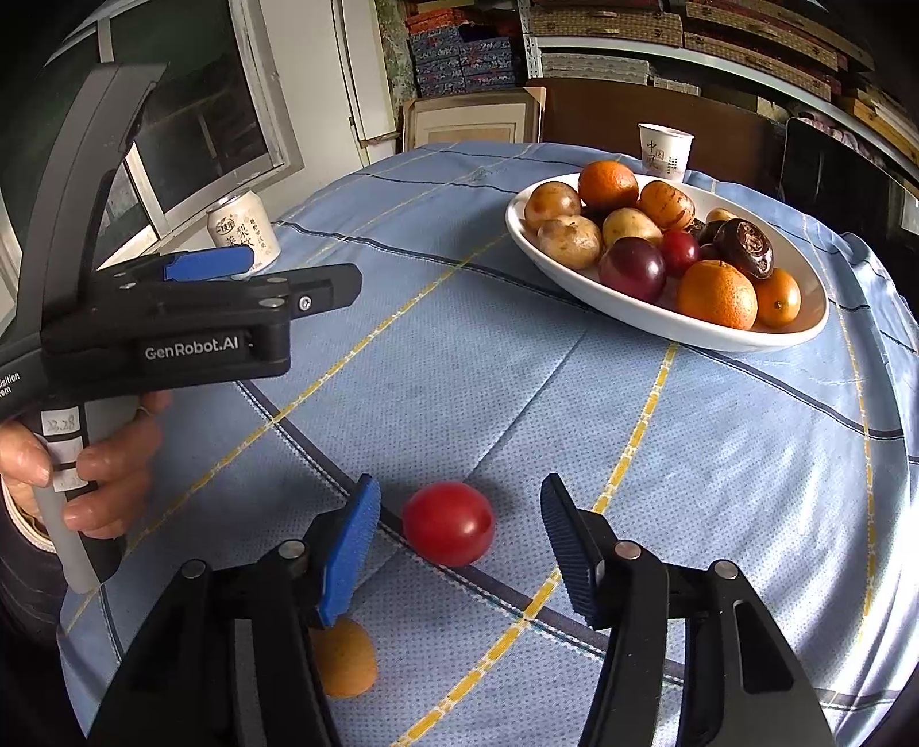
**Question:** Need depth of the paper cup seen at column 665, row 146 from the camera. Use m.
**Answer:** 0.293 m

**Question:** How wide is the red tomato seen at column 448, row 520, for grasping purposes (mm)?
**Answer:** 30 mm

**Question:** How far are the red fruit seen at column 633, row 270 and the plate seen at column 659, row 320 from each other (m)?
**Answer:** 0.034 m

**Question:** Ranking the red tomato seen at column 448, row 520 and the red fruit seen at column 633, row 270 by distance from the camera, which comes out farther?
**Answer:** the red fruit

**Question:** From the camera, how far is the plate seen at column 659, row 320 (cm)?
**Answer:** 14.4 cm

